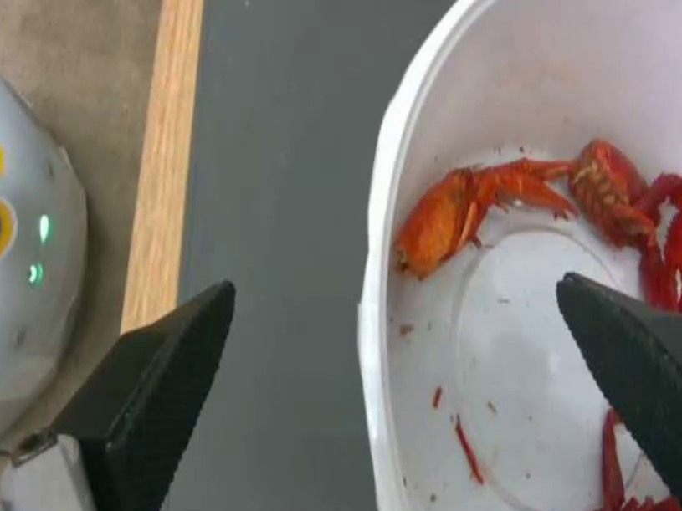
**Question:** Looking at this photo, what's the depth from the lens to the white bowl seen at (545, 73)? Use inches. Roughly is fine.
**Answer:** 7 in

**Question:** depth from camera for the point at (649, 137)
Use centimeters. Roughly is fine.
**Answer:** 20 cm

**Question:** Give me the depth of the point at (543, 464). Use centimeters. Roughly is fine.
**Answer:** 20 cm

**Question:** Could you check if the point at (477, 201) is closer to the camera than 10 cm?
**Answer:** No

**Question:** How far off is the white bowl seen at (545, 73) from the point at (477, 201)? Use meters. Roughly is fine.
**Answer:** 0.06 m

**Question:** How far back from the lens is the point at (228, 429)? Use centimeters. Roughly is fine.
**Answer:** 18 cm

